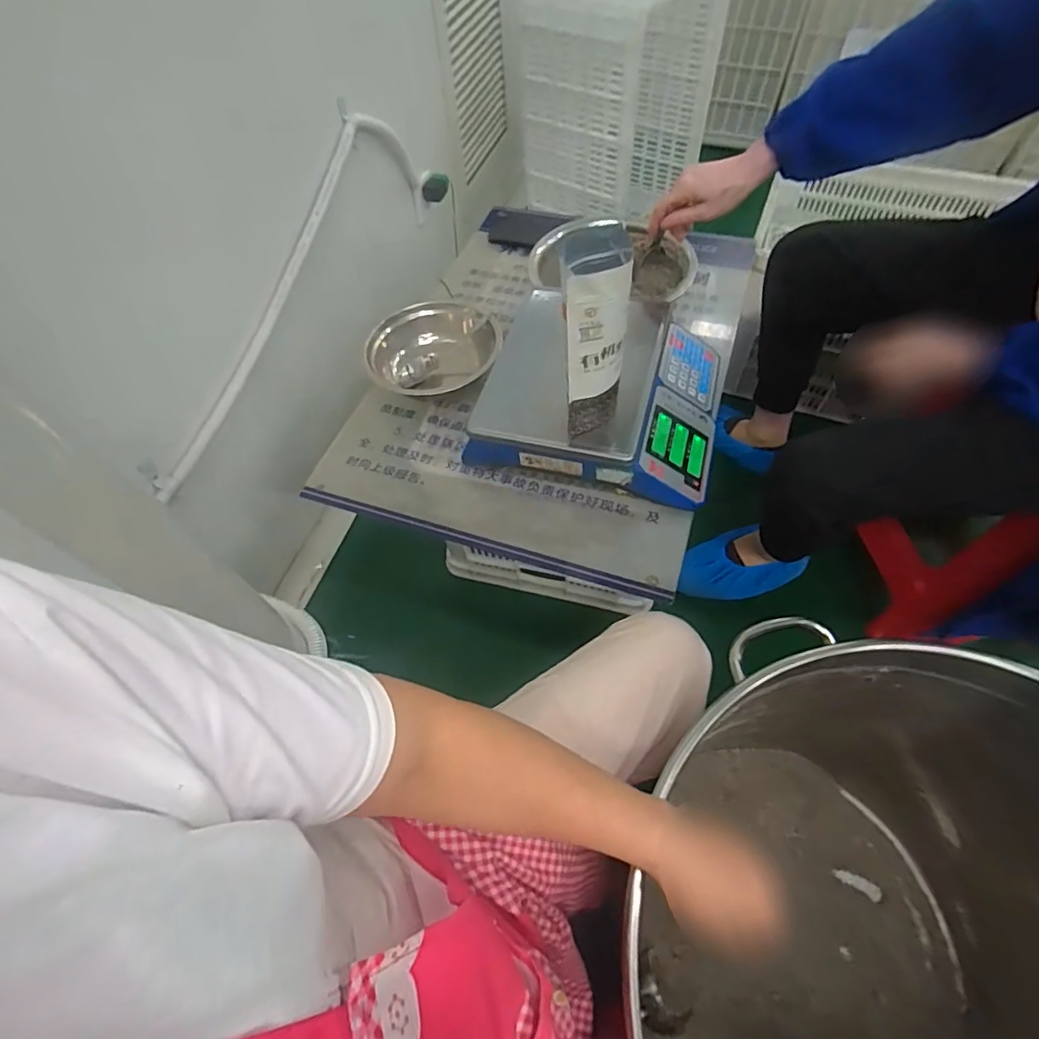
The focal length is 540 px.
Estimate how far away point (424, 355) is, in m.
0.847
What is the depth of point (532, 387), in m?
0.722
